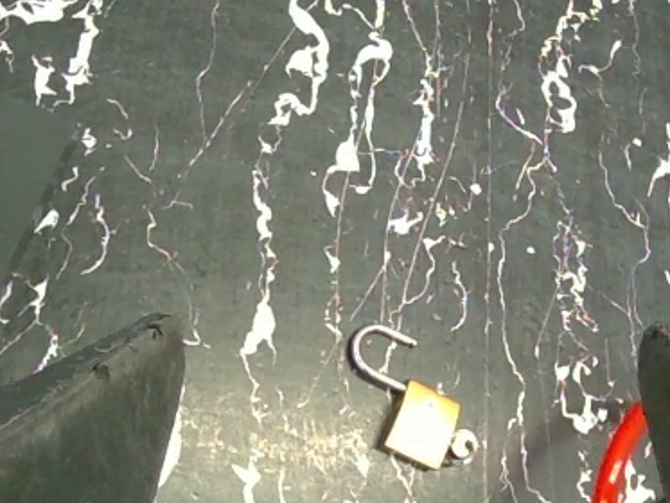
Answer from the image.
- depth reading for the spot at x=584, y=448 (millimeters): 424
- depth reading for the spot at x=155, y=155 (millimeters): 404
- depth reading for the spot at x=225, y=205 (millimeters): 406
